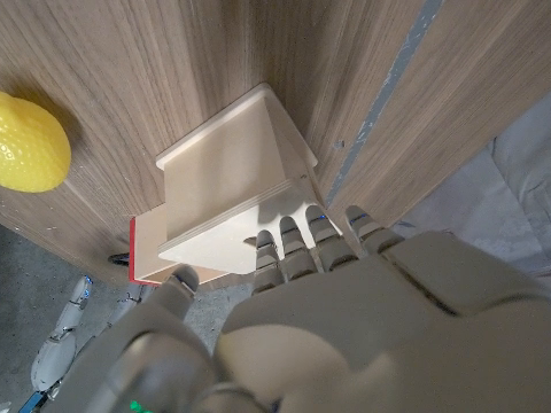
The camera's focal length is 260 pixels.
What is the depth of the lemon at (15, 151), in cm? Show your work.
Physical size ≈ 6.1 cm
Edges: (3, 186), (32, 102)
Apparent size = sqrt((32 - 3)^2 + (186 - 102)^2) = 89 px
Distance from the camera = focal length * physical size / apparent size = 260 * 6.1 / 89 = 17.8 cm
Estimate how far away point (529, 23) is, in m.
0.243
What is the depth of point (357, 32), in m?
0.214
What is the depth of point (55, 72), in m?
0.183
